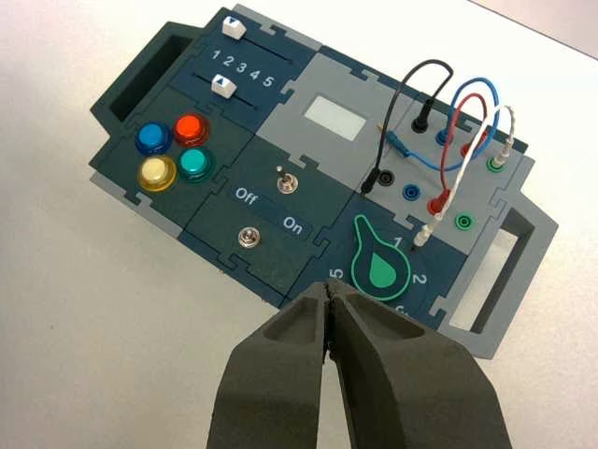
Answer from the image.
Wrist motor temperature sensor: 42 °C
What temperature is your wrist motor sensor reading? My wrist motor temperature sensor reads 42 °C.
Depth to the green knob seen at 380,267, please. Roughly 28.1 centimetres
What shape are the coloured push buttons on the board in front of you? They are round.
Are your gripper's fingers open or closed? They are closed, with their tips close together.
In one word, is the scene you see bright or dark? Bright
